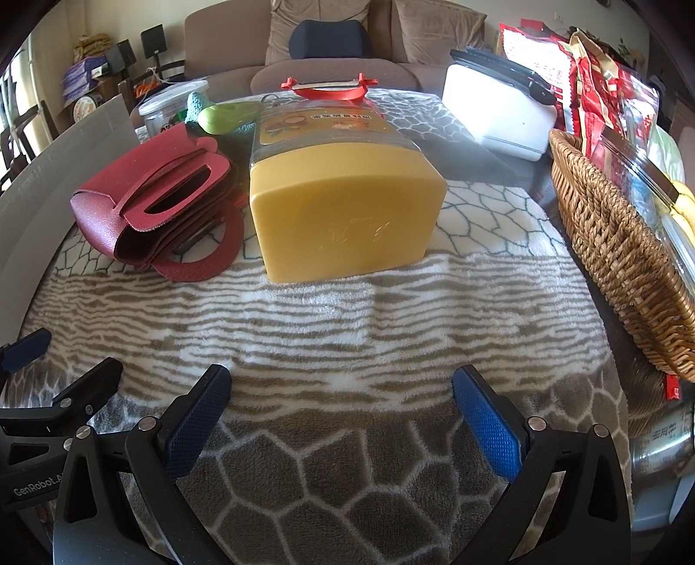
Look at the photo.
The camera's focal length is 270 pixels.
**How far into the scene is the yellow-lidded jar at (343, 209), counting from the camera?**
Approx. 10.7cm

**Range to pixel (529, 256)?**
Approx. 15.4cm

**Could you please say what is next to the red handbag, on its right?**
A clear plastic container with a large yellow end facing the camera is to the right of the red handbag.

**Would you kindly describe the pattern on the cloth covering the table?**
The cloth has animal-print style bands, with wavy zebra-like stripes and giraffe-like patches outlined by pale lines.

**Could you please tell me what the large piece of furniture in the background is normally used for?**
It is a sofa, which is normally used for sitting or relaxing on.

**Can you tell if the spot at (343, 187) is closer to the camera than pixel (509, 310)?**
Yes

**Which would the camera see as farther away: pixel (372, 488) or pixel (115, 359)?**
Pixel (115, 359)

